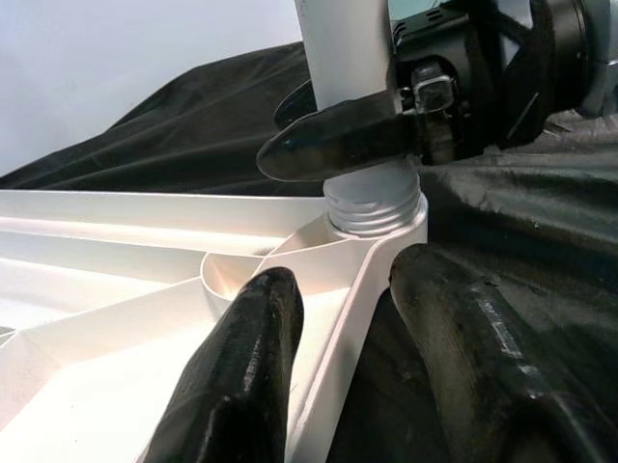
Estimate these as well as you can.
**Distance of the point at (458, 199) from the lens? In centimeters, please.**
roughly 24 centimeters

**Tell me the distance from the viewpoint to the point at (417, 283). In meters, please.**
roughly 0.08 meters

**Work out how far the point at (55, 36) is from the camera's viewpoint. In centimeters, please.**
roughly 47 centimeters

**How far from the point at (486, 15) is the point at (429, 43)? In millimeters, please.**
roughly 20 millimeters

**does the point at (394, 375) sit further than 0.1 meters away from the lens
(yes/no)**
yes

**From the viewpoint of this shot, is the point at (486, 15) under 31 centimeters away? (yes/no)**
yes

